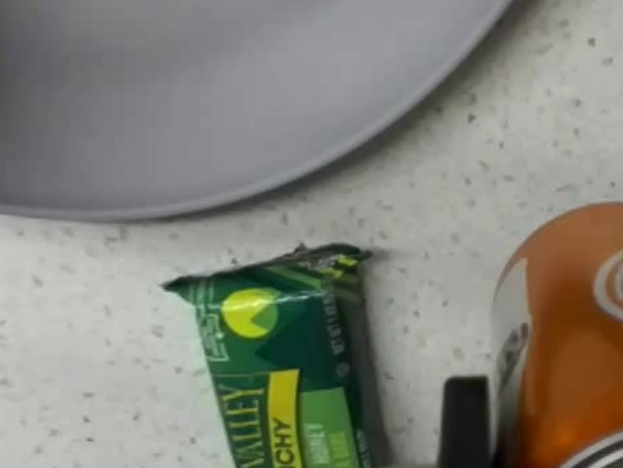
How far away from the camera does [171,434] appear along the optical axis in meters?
0.308

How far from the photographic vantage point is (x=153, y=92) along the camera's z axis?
26.0cm

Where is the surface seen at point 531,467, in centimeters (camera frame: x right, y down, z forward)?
(3.2, 3.4, 13.9)

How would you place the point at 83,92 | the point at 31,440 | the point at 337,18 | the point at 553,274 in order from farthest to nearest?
1. the point at 31,440
2. the point at 83,92
3. the point at 337,18
4. the point at 553,274

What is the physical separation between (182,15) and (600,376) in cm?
15.0

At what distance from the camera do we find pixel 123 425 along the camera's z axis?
1.016 feet

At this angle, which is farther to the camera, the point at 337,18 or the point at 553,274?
the point at 337,18

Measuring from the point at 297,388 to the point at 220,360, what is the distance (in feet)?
0.071

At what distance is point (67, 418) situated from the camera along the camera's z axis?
1.024 ft

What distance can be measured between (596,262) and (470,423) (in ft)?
0.175

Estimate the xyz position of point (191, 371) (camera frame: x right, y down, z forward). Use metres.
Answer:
(-0.034, 0.041, 0.298)

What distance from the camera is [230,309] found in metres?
0.264

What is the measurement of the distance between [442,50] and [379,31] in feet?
0.053

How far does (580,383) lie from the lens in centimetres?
14.6

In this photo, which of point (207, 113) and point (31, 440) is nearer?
point (207, 113)

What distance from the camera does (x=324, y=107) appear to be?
24.8cm

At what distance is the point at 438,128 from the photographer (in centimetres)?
25.6

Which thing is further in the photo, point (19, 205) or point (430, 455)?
point (430, 455)

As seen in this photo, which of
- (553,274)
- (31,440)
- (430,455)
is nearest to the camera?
(553,274)

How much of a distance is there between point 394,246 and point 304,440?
0.059 meters

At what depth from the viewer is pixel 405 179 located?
263 millimetres

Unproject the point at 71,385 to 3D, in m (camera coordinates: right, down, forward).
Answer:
(-0.070, 0.046, 0.307)
